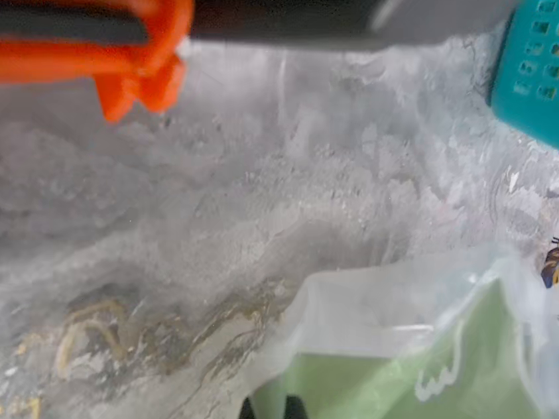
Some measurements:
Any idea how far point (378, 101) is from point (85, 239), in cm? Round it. 12 centimeters
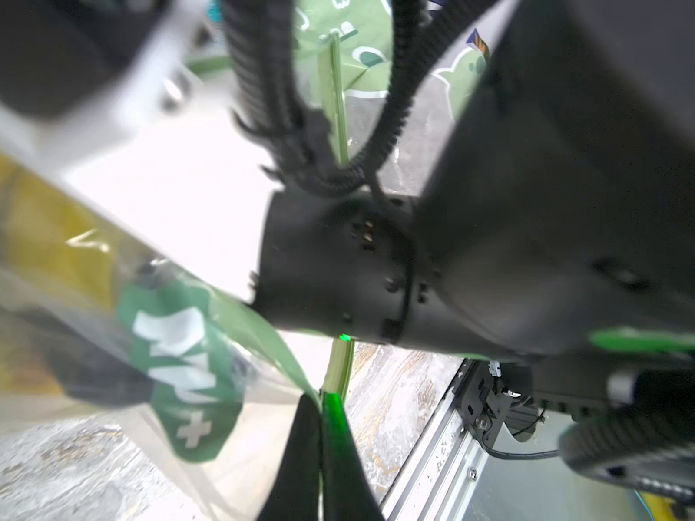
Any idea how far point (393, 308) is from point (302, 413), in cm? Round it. 5 centimeters
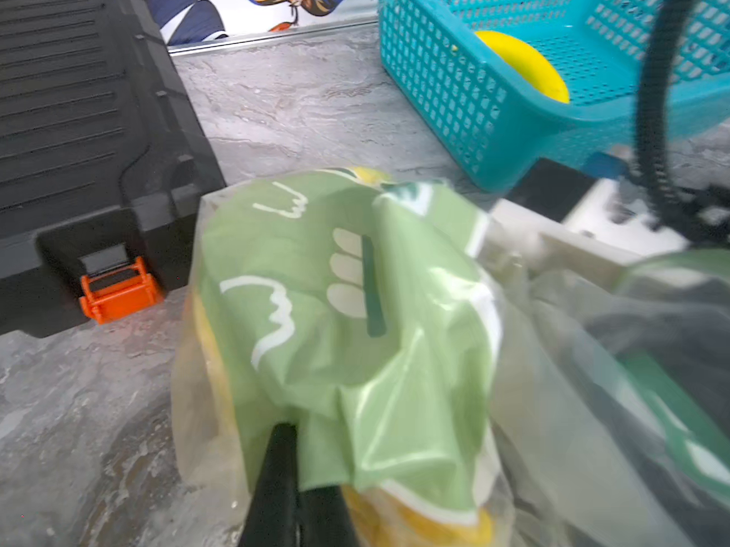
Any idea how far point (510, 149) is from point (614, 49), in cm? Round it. 33 centimeters
